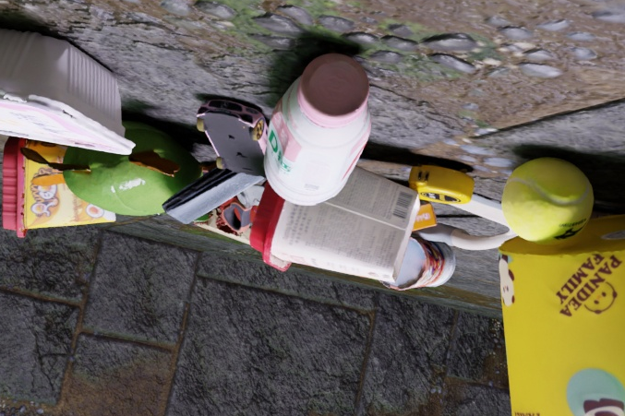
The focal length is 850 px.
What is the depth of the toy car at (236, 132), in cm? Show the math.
Opposite edges: (232, 99), (233, 171)
Actual span parallel to the image plane ≈ 6.1 cm
Span in the image = √((233 - 232)² + (171 - 99)²) = 72 px
Depth = focal length × actual span / span in the image = 850 × 6.1 / 72 = 72.0 cm
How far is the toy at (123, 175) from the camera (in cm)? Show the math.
Opposite edges: (43, 183), (183, 147)
Actual span parallel to the image plane ≈ 14.6 cm
Span in the image = √((183 - 43)² + (183 - 147)²) = 145 px
Depth = focal length × actual span / span in the image = 850 × 14.6 / 145 = 85.6 cm
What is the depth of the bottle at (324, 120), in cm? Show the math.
Opposite edges: (353, 59), (285, 200)
Actual span parallel to the image plane ≈ 10.6 cm
Span in the image = √((353 - 285)² + (200 - 59)²) = 157 px
Depth = focal length × actual span / span in the image = 850 × 10.6 / 157 = 57.4 cm
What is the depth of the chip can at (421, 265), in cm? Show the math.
Opposite edges: (384, 284), (452, 250)
Actual span parallel to the image plane ≈ 10.2 cm
Span in the image = √((452 - 384)² + (284 - 250)²) = 76 px
Depth = focal length × actual span / span in the image = 850 × 10.2 / 76 = 114.1 cm
